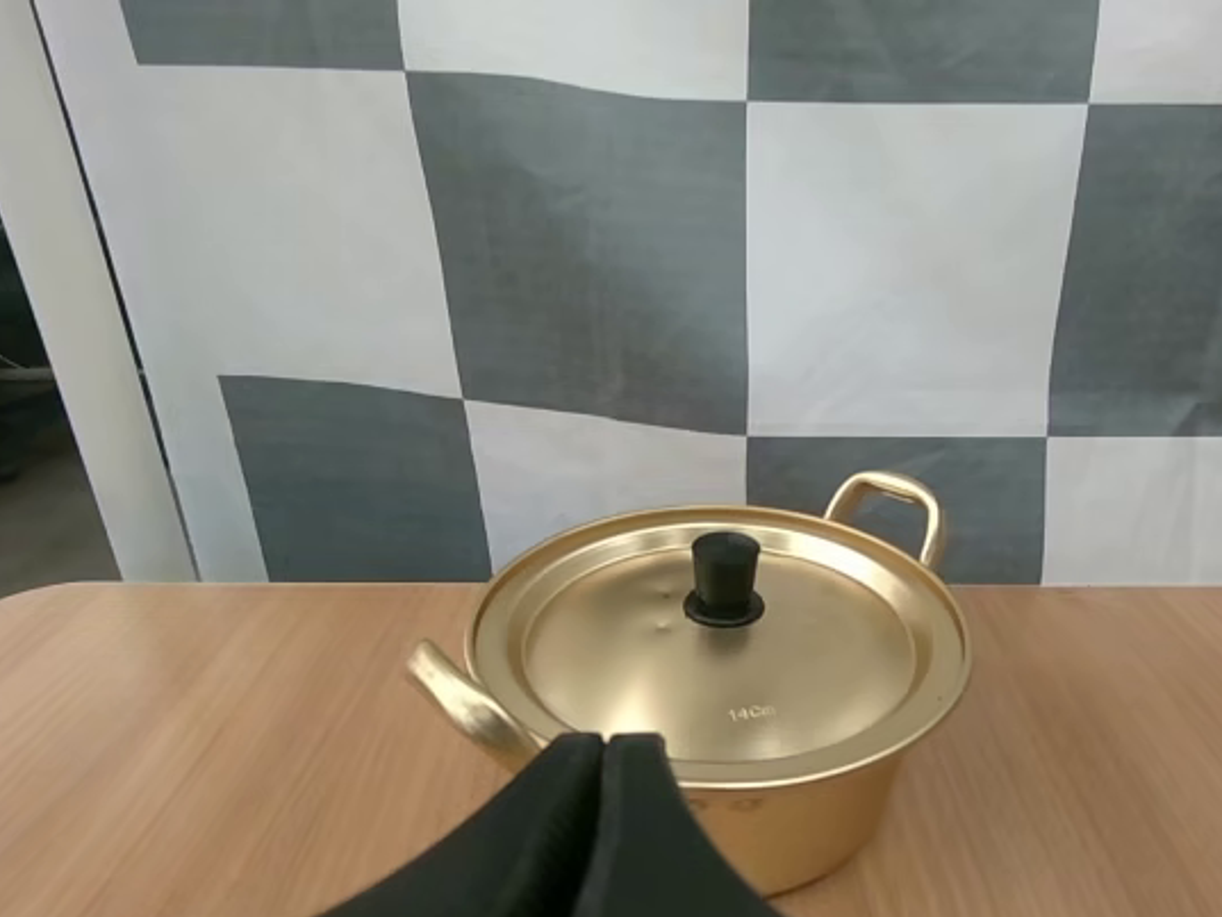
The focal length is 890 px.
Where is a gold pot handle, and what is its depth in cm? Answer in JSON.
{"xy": [900, 488], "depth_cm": 36.1}
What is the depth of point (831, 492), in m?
0.455
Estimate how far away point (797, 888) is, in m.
0.290
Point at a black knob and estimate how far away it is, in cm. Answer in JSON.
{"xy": [727, 556], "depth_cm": 29.2}
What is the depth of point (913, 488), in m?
0.357
